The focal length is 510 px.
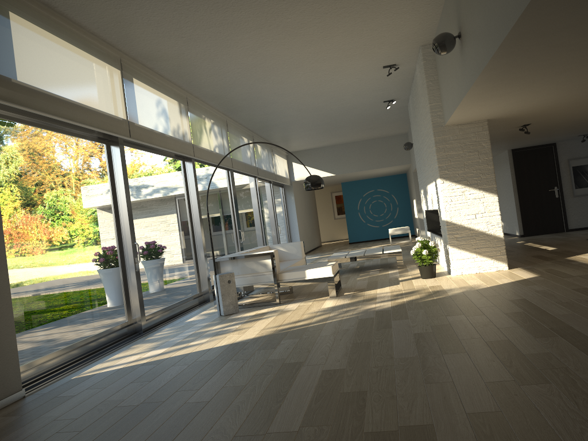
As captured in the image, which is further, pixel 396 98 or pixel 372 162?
pixel 372 162

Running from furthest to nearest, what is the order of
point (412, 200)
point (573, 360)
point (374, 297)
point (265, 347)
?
1. point (412, 200)
2. point (374, 297)
3. point (265, 347)
4. point (573, 360)

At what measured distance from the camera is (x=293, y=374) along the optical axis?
3.20m

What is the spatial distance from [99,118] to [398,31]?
3.55 metres

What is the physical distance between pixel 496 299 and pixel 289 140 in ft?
28.5

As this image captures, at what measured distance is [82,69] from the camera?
187 inches

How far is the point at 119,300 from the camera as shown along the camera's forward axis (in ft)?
17.4

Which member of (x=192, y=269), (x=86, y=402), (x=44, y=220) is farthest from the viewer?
(x=192, y=269)

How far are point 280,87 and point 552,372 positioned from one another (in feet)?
19.9

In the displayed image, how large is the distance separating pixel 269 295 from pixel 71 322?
306 cm

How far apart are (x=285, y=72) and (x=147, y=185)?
98.5 inches

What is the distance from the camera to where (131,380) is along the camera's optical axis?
11.7 ft

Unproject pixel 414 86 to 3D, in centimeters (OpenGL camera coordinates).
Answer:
(198, 209, -839)

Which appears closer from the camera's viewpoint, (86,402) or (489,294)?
(86,402)

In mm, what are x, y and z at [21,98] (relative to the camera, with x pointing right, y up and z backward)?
(-2068, 876, -3864)

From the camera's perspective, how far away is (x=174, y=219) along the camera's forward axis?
6738mm

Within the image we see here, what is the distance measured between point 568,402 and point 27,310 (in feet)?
12.2

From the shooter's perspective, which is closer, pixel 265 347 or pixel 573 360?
pixel 573 360

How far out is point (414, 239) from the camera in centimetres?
1593

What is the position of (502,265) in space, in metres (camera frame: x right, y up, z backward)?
(2.67, -0.65, -6.53)

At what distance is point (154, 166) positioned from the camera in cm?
635

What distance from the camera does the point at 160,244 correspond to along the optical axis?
245 inches

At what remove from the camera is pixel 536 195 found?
36.6ft
